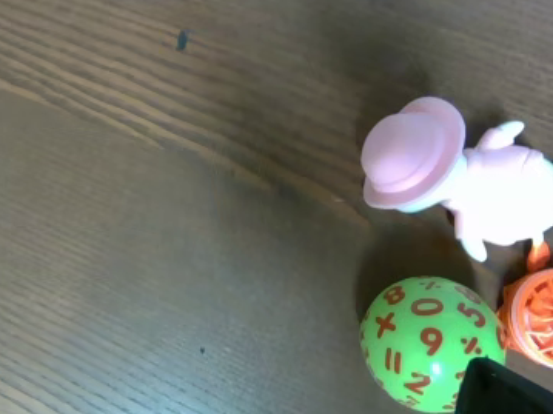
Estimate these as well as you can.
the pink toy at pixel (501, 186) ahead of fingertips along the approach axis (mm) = 166
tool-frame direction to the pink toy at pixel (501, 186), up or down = down
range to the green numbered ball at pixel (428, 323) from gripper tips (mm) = 165
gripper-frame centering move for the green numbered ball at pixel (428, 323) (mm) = right by 100, down by 74
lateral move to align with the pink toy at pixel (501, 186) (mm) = right by 151
